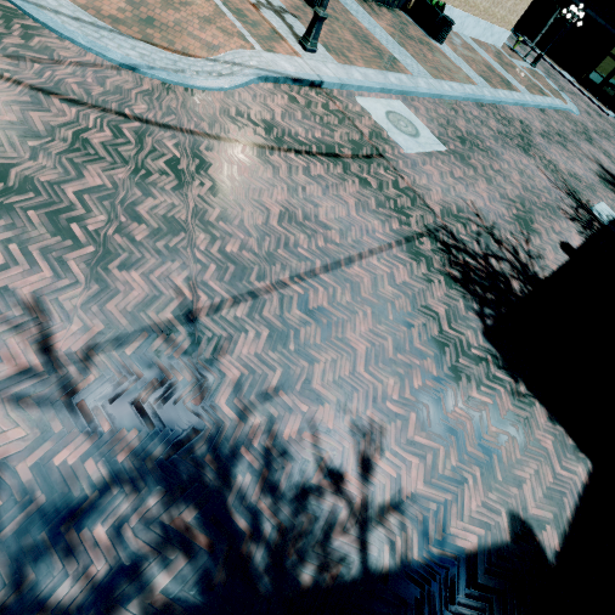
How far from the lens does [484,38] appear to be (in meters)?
22.3

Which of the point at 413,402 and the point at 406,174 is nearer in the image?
the point at 413,402

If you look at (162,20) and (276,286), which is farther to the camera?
(162,20)

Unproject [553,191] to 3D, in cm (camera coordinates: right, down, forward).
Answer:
(814, -383, 1257)

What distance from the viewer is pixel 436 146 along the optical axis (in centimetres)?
1025

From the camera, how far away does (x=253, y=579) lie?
318 cm

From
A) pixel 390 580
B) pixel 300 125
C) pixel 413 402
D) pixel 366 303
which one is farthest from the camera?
pixel 300 125

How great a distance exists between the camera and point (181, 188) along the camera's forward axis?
5403 mm

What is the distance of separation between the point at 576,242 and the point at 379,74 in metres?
7.38

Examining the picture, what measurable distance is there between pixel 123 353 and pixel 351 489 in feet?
8.68

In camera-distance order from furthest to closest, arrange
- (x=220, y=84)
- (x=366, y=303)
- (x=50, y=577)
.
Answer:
(x=220, y=84) > (x=366, y=303) > (x=50, y=577)

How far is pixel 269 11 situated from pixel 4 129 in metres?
8.12

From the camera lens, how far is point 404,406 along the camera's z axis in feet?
15.9

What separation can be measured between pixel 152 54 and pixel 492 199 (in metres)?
8.19

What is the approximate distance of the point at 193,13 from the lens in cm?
823

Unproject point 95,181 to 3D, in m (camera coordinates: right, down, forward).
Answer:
(-2.57, -1.53, 4.86)

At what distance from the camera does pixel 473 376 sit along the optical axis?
225 inches

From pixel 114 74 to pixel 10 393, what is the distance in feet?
17.3

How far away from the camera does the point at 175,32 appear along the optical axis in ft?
25.1

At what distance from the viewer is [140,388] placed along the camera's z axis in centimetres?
369

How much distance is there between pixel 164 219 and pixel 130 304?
4.49 feet

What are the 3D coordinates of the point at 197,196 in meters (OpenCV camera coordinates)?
(-1.50, -1.53, 5.44)

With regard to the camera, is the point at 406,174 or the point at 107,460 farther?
the point at 406,174
